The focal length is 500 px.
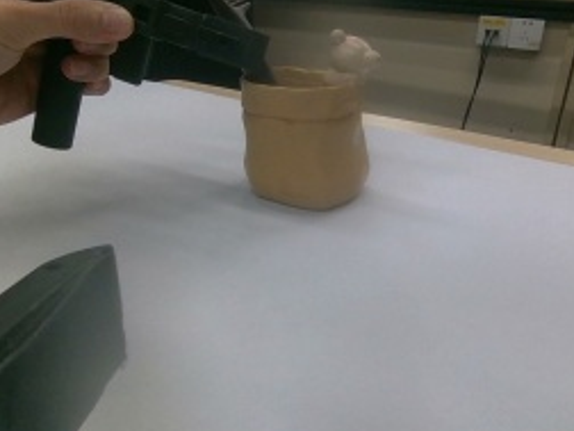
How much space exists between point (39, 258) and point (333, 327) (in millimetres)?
170

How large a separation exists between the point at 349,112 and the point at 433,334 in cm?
15.0

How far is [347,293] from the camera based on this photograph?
9.59 inches

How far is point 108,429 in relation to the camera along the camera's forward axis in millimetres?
178

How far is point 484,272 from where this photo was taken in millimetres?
254

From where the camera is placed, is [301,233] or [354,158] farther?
[354,158]

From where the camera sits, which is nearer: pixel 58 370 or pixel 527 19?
pixel 58 370

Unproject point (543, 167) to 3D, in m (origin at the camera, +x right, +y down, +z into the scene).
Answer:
(0.202, -0.038, 0.378)

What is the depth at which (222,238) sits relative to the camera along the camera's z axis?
29.4 centimetres

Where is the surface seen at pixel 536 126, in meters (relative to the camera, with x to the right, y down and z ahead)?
(0.720, -0.256, 1.387)

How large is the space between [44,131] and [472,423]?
282 millimetres

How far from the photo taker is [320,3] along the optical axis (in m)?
1.562

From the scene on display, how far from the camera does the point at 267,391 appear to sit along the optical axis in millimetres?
190

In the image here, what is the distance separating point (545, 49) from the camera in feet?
4.238

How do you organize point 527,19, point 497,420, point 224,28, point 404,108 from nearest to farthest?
point 497,420, point 224,28, point 527,19, point 404,108

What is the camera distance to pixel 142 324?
22.8 cm

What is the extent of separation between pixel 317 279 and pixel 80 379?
18.6 centimetres
